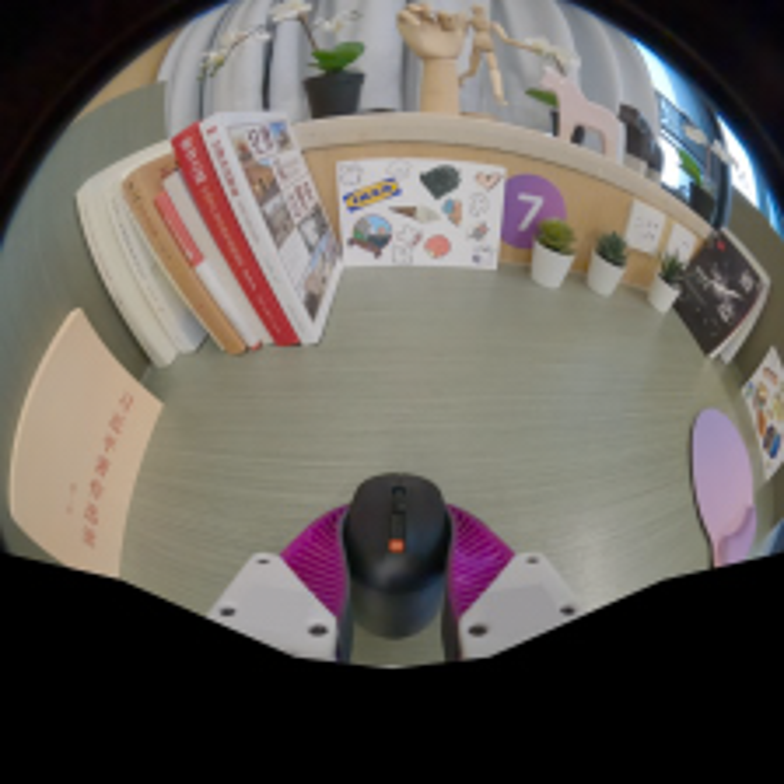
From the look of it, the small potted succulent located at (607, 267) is 13.0 inches from the camera.
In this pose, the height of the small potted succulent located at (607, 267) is 3.6 inches.
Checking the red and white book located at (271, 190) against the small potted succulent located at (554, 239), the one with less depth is the red and white book.
